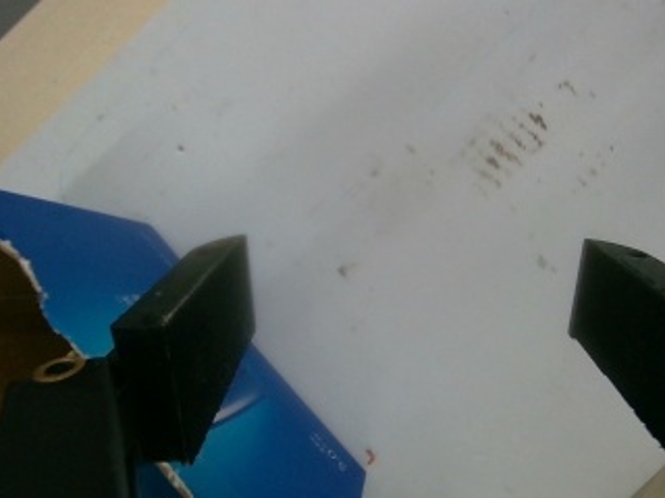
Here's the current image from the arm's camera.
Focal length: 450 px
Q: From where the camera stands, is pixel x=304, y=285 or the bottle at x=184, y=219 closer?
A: I can't see the bottle here.
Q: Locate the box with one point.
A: x=61, y=312
